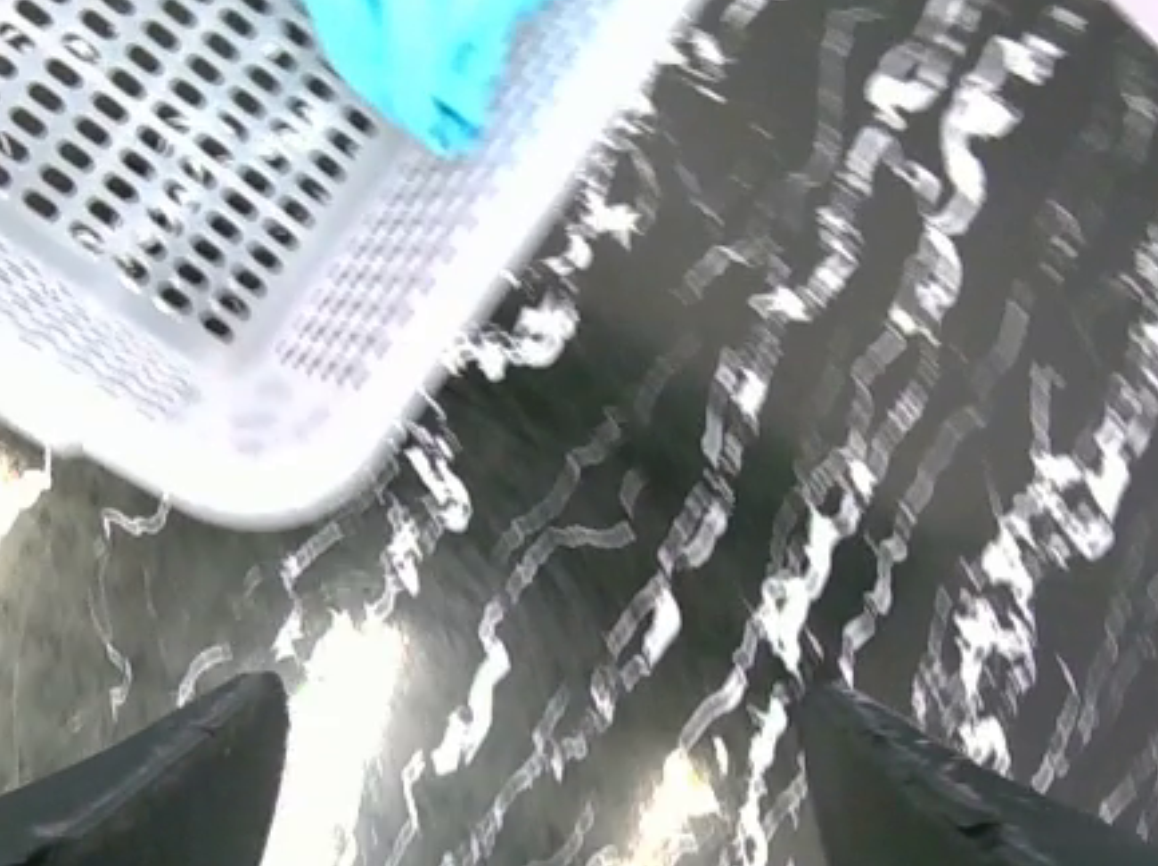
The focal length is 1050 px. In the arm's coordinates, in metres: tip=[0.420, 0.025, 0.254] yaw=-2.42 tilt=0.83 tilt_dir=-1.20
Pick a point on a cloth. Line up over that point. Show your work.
Cloth: pixel (421, 1)
Where the gripper would land: (314, 551)
Offset right in the picture ≈ 0.019 m
Offset up in the picture ≈ 0.161 m
Picture right, in the arm's axes = (cos(yaw), sin(yaw)) = (cos(-2.42), sin(-2.42)) = (-0.751, -0.661)
Picture up, in the arm's axes = (-sin(yaw), cos(yaw)) = (0.661, -0.751)
Move = offset right · picture right + offset up · picture up = 0.019 · (-0.751, -0.661) + 0.161 · (0.661, -0.751) = (0.092, -0.133) m
New position = tip + move = (0.420, 0.025) + (0.092, -0.133) = (0.512, -0.108) m
Length of the move = √(0.092² + (-0.133)²) = 0.162 m
Lined up to begin with (within 0.02 m)? 0.162 ≥ 0.02, so no
